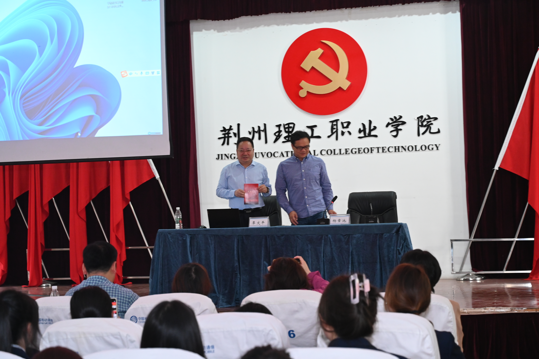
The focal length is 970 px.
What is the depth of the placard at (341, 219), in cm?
945.9
